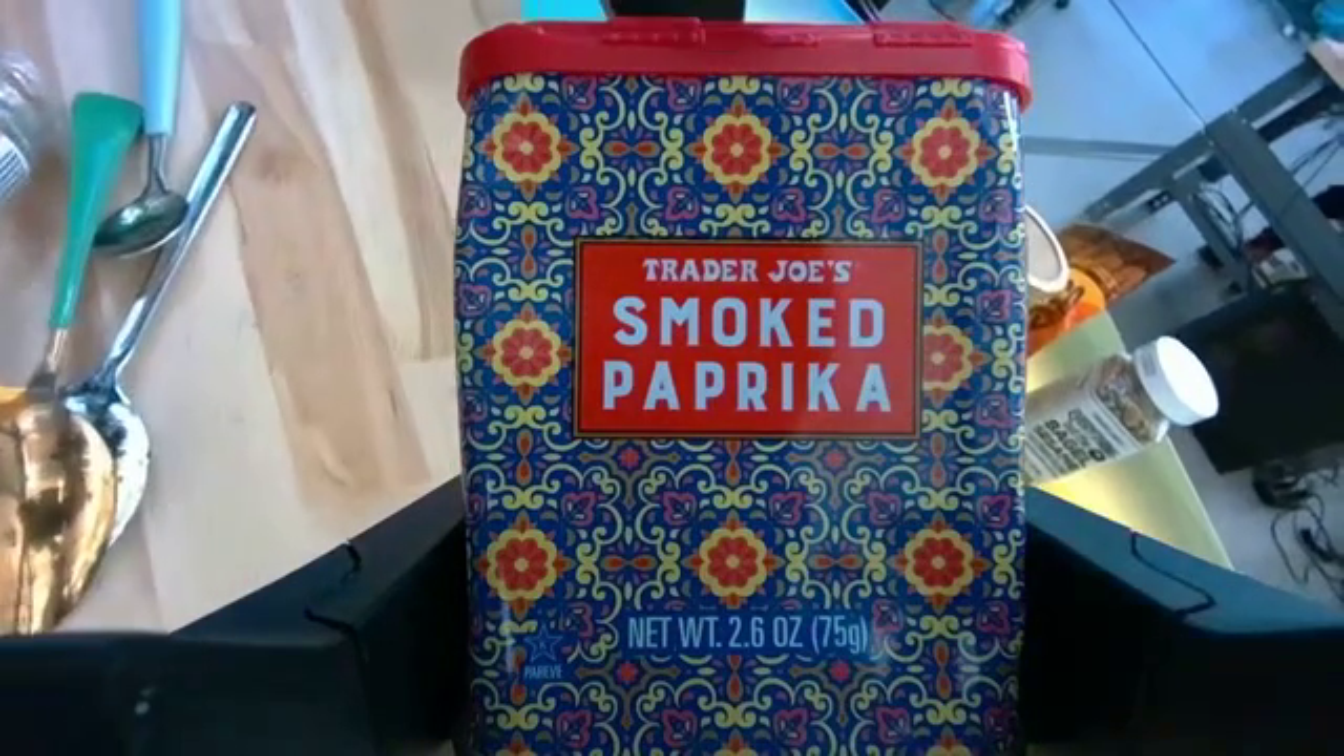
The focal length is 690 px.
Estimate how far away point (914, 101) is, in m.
0.073
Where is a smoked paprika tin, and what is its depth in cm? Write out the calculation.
Pixel: (744, 280)
Edge pixels: (461, 385), (1022, 390)
Apparent size = √((1022 − 461)² + (390 − 385)²) = 561 px
True size ≈ 6.1 cm
Distance = focal length × true size ÷ apparent size = 690 × 6.1 ÷ 561 = 7.5 cm
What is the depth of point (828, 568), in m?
0.072
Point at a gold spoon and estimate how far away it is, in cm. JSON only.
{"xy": [57, 475], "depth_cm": 19.5}
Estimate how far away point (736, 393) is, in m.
0.073
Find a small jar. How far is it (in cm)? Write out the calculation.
Pixel: (1103, 412)
Edge pixels: (1094, 365), (1130, 455)
Apparent size = √((1130 − 1094)² + (455 − 365)²) = 97 px
True size ≈ 5.1 cm
Distance = focal length × true size ÷ apparent size = 690 × 5.1 ÷ 97 = 36.3 cm
